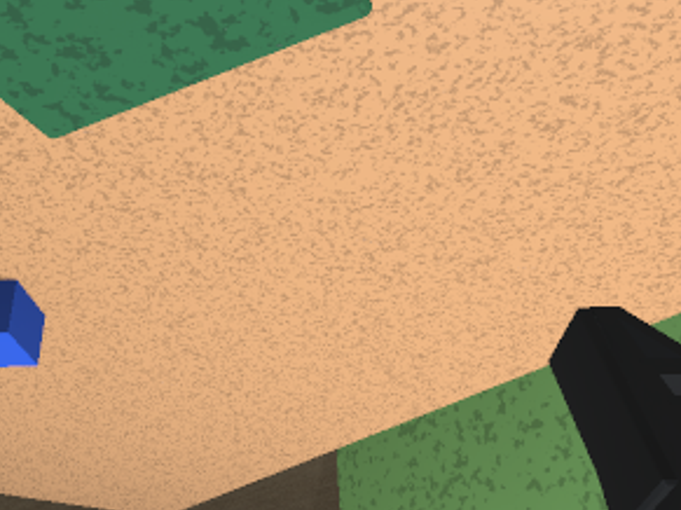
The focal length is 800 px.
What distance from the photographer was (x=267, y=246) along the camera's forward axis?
12.53 inches

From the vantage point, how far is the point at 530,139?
26.8 cm

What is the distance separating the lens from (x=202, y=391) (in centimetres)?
46.3

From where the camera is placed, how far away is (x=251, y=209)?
0.962 feet

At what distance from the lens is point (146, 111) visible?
239 mm

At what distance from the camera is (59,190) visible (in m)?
0.273
